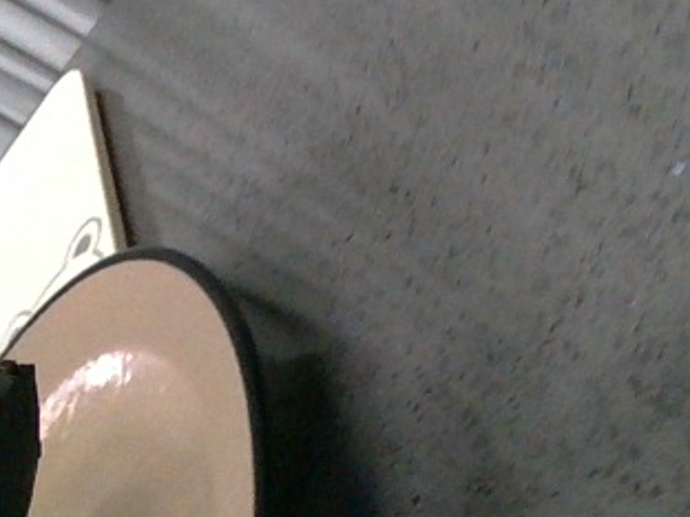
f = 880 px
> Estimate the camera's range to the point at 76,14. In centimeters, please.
about 59.6 cm
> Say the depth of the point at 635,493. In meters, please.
about 0.176 m
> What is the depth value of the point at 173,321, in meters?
about 0.257 m
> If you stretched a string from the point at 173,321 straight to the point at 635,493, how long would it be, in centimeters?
about 13.6 cm
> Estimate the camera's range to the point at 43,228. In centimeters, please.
about 49.2 cm
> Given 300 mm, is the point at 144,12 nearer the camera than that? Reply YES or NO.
NO
